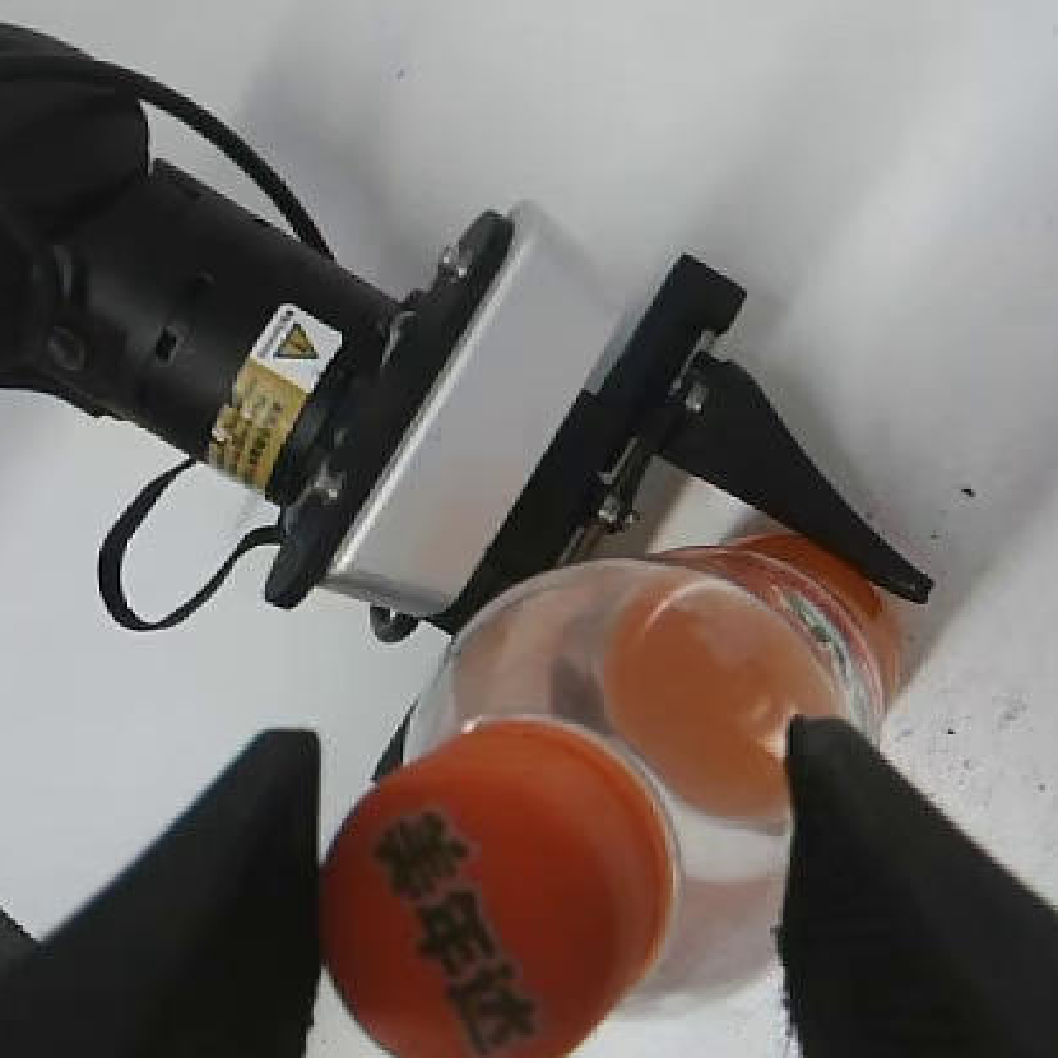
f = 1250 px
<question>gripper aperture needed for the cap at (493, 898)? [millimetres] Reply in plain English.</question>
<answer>The width across the cap at (493, 898) works out to 33 mm.</answer>
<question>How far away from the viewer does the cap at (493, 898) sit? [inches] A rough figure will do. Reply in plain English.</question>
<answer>The cap at (493, 898) lies at roughly 4 in from the camera.</answer>
